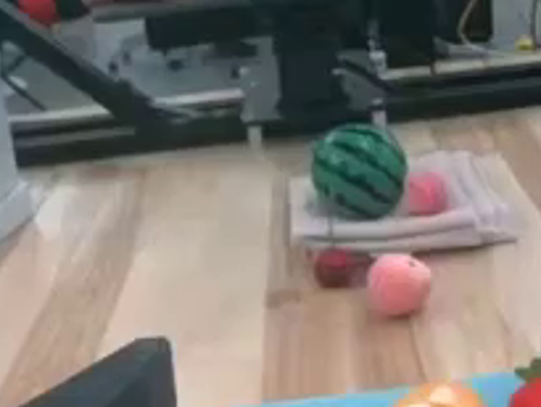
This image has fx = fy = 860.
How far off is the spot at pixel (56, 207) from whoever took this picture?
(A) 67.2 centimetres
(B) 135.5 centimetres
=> (A) 67.2 centimetres
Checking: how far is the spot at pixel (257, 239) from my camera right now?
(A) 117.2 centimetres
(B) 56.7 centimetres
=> (B) 56.7 centimetres
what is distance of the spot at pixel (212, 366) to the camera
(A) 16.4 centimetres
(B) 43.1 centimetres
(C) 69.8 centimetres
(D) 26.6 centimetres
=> (B) 43.1 centimetres
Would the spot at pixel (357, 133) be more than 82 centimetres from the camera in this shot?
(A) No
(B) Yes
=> (A) No
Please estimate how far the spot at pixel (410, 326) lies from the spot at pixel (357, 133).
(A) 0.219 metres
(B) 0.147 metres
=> (B) 0.147 metres
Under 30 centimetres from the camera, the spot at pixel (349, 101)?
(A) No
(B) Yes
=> (A) No
